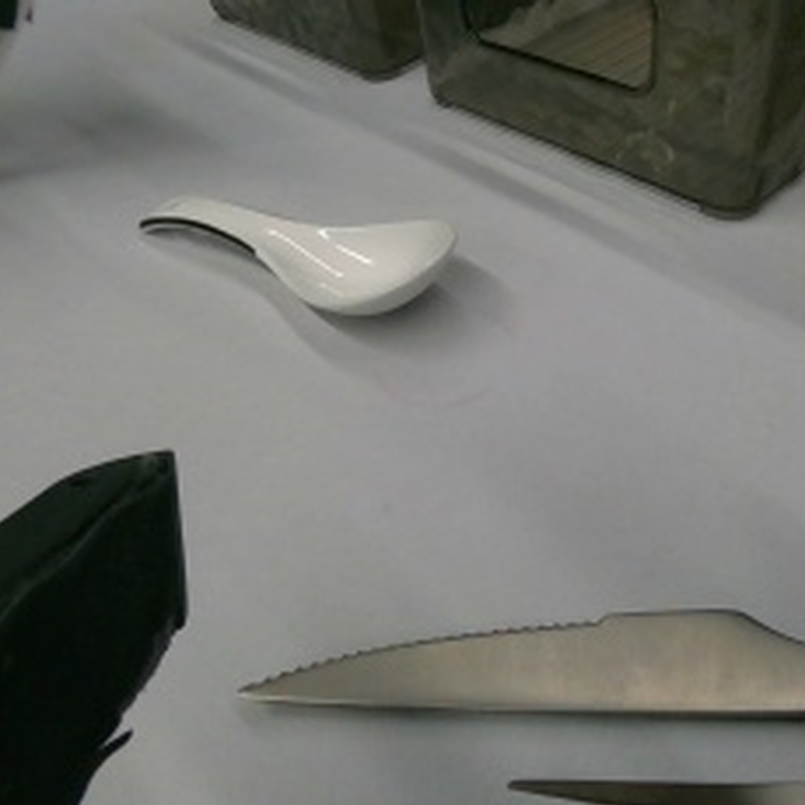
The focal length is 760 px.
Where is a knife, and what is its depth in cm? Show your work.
Location: (694, 663)
Edges: (619, 711), (621, 613)
Apparent span = √((621 - 619)² + (711 - 613)²) = 98 px
Real span ≈ 1.9 cm
Distance from the camera = focal length × real span / apparent span = 760 × 1.9 / 98 = 14.7 cm
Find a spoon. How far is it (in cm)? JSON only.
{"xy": [358, 271], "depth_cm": 21.8}
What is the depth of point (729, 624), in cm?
14.6
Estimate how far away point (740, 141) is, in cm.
21.5
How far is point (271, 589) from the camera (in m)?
0.166
